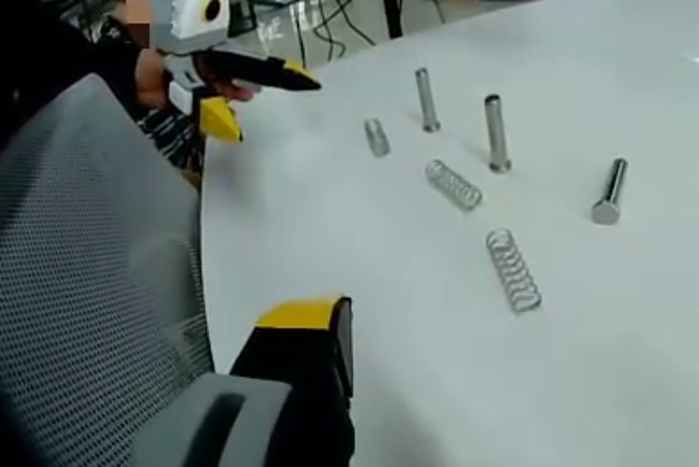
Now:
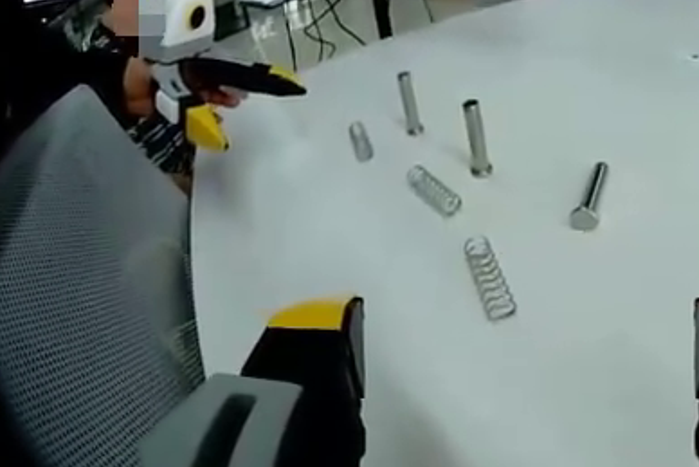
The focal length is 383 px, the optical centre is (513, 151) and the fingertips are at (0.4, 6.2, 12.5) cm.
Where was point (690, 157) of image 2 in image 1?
out of view
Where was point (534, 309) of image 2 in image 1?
[557, 301]
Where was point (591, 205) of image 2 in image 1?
[612, 199]
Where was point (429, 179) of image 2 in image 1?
[448, 173]
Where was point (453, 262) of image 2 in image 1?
[473, 255]
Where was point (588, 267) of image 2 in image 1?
[609, 261]
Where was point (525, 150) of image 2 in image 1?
[543, 148]
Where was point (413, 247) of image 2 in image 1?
[433, 241]
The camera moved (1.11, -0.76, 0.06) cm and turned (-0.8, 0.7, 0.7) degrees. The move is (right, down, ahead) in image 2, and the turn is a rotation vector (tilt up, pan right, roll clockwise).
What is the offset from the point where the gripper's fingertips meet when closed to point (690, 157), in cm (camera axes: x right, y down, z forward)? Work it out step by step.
Same point in image 1: out of view, so can't triangulate
Depth by eye ≈ 30.4 cm
Right of the camera ≈ 15.3 cm
Down from the camera ≈ 0.6 cm
From the fingertips = (right, down, depth) - fingertips = (15.3, 0.6, 30.4) - (0.4, 6.2, 12.5) = (14.9, -5.6, 17.9) cm
If I closed now, would that point be between the fingertips? no
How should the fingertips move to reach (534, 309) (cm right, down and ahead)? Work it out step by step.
Same point in image 1: (557, 301)
Lens distortion: too large to triangulate
Depth by eye ≈ 19.1 cm
Right of the camera ≈ 1.1 cm
Down from the camera ≈ 8.4 cm
From the fingertips = (right, down, depth) - fingertips = (1.1, 8.4, 19.1) - (0.4, 6.2, 12.5) = (0.7, 2.2, 6.6) cm
If I closed now, would that point be between the fingertips? no
